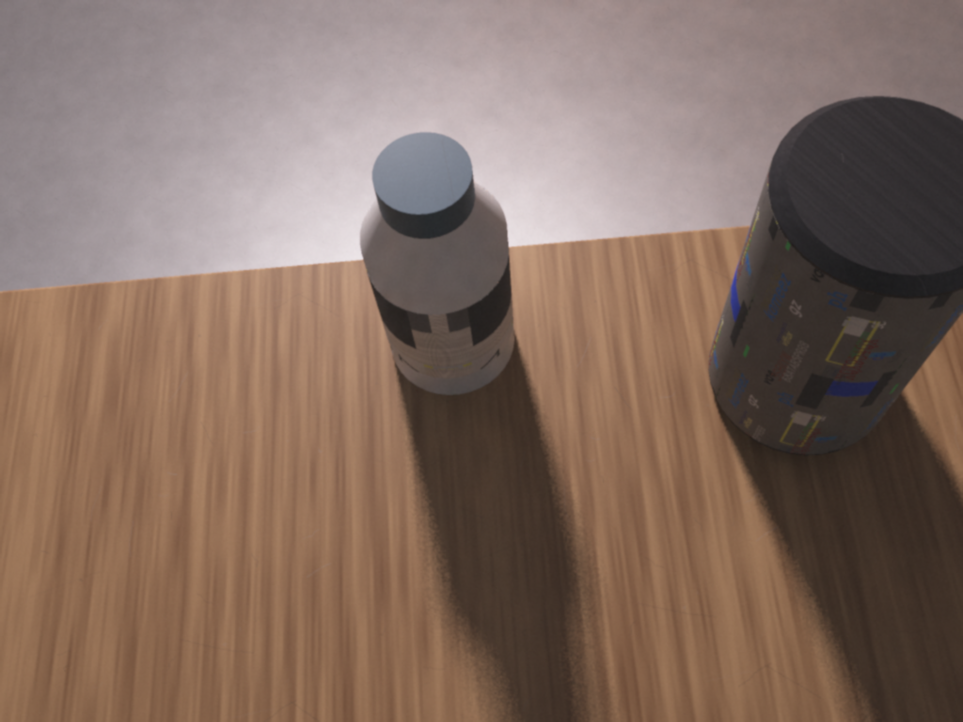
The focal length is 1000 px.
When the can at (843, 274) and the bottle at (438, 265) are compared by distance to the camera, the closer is the can.
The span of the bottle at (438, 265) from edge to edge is 5 centimeters.
